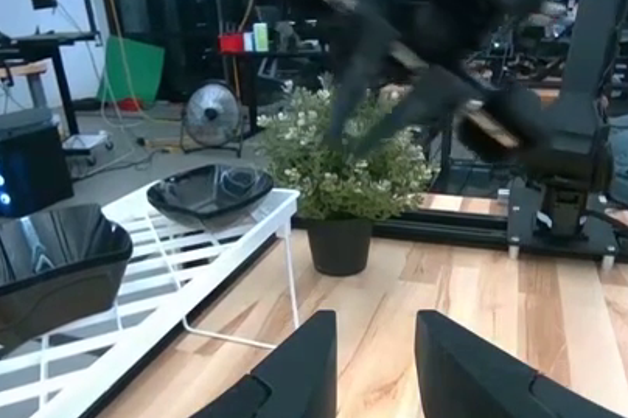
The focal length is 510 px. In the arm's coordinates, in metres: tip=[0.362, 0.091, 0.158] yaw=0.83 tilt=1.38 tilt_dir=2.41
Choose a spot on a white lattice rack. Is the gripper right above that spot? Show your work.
White lattice rack: pixel (24, 390)
Spot straight below the gripper: below the picture
Offset right in the picture ≈ -0.149 m
Offset up in the picture ≈ 0.068 m
Picture right, in the arm's axes = (cos(yaw), sin(yaw)) = (cos(0.83), sin(0.83)) = (0.675, 0.738)
Picture up, in the arm's axes = (-sin(yaw), cos(yaw)) = (-0.738, 0.675)
Move = offset right · picture right + offset up · picture up = -0.149 · (0.675, 0.738) + 0.068 · (-0.738, 0.675) = (-0.151, -0.064) m
New position = tip + move = (0.362, 0.091) + (-0.151, -0.064) = (0.211, 0.027) m
Distance to move = √((-0.151)² + (-0.064)²) = 0.164 m
Lined up (within 0.02 m)? 0.164 ≥ 0.02, so no
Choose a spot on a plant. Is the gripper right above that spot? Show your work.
Plant: pixel (352, 188)
Spot straight below the gripper: below the picture
Offset right in the picture ≈ -0.003 m
Offset up in the picture ≈ 0.375 m
Picture right, in the arm's axes = (cos(yaw), sin(yaw)) = (cos(0.83), sin(0.83)) = (0.675, 0.738)
Picture up, in the arm's axes = (-sin(yaw), cos(yaw)) = (-0.738, 0.675)
Move = offset right · picture right + offset up · picture up = -0.003 · (0.675, 0.738) + 0.375 · (-0.738, 0.675) = (-0.279, 0.251) m
New position = tip + move = (0.362, 0.091) + (-0.279, 0.251) = (0.083, 0.342) m
Distance to move = √((-0.279)² + 0.251²) = 0.375 m
Lined up (within 0.02 m)? 0.375 ≥ 0.02, so no
